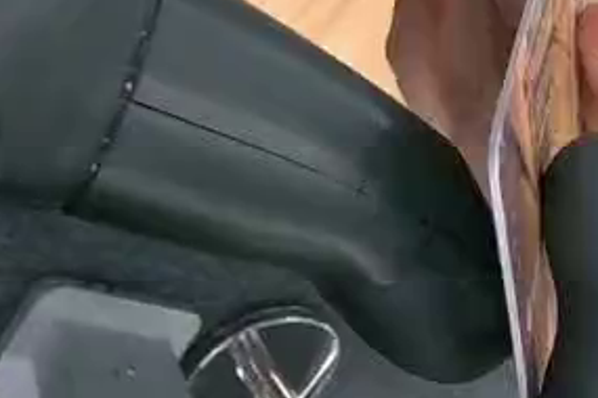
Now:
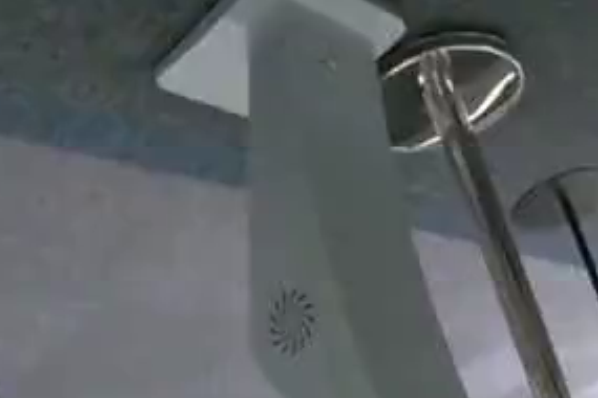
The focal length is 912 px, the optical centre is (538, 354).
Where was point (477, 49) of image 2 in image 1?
[284, 322]
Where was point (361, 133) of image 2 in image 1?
out of view
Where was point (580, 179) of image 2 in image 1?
out of view
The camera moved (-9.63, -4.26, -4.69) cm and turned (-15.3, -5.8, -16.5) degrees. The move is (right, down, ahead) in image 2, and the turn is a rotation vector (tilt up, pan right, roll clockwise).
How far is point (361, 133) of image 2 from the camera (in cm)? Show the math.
Same point in image 1: out of view, so can't triangulate
Depth: about 144.6 cm
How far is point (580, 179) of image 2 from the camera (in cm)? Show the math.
Same point in image 1: out of view, so can't triangulate
Depth: about 239.9 cm
